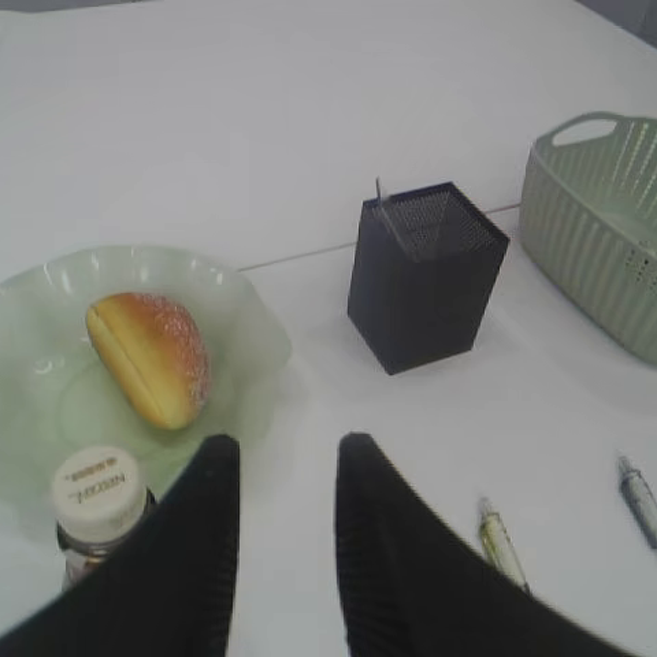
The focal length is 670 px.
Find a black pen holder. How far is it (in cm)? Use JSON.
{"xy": [430, 252], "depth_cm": 41.7}
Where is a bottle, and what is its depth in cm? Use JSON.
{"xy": [101, 498], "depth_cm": 23.5}
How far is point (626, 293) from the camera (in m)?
0.477
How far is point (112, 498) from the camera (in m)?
0.235
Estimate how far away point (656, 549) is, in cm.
39.8
